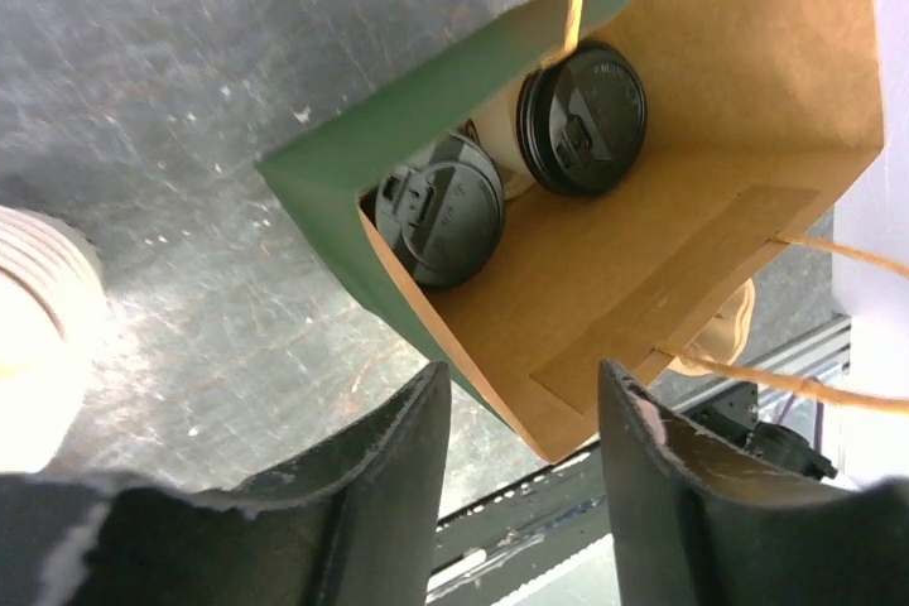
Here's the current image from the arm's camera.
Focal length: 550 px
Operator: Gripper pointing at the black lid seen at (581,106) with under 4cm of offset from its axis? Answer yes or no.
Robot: No.
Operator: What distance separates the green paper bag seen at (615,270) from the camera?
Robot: Approx. 26.5cm.
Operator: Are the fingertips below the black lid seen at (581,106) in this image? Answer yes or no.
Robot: Yes.
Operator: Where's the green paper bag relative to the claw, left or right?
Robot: Right.
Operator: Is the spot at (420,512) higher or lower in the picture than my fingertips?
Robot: Lower.
